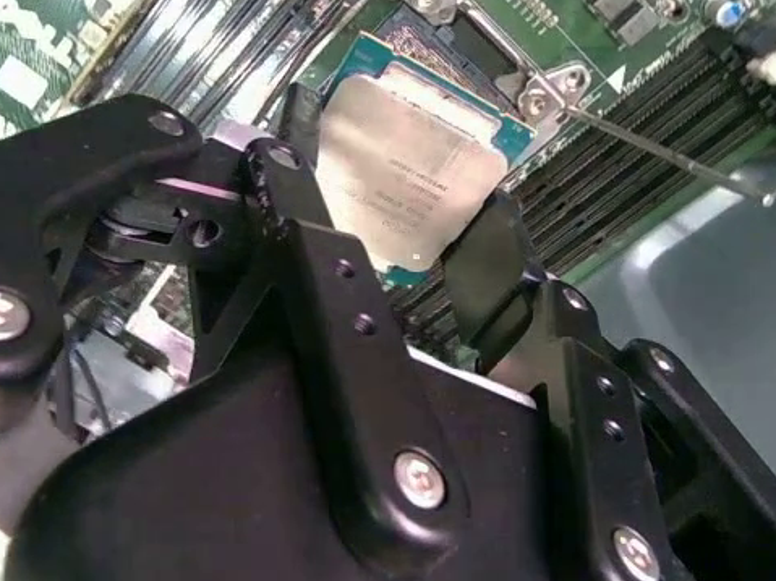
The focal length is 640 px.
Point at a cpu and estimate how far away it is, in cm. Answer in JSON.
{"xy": [413, 151], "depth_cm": 14.4}
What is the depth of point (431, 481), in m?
0.064
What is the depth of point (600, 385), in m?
0.097
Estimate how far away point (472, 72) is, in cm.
18.8
